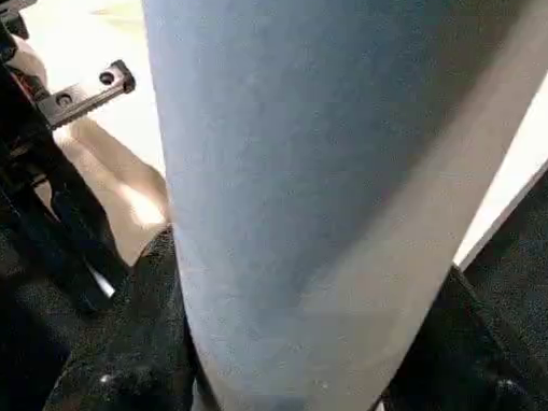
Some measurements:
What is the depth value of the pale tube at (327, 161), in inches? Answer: The camera is 1.9 inches from the pale tube at (327, 161).
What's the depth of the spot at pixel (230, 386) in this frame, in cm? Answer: I'd estimate 7.7 centimetres.
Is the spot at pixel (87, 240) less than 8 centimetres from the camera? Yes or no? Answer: no
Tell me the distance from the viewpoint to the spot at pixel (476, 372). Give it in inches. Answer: 2.7 inches.
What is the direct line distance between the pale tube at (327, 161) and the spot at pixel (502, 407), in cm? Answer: 4.8 centimetres or so.
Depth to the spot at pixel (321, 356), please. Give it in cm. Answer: The depth is 6.8 centimetres.
